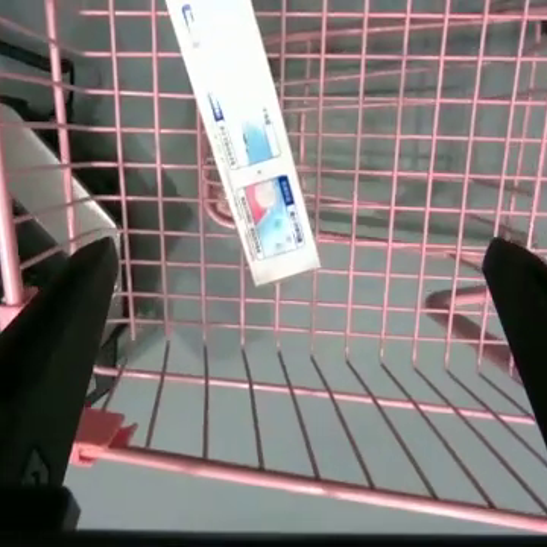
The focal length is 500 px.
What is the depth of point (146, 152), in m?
0.939
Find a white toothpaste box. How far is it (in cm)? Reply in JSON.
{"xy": [216, 25], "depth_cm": 27.2}
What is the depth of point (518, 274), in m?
0.129
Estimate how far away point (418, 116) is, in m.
0.874
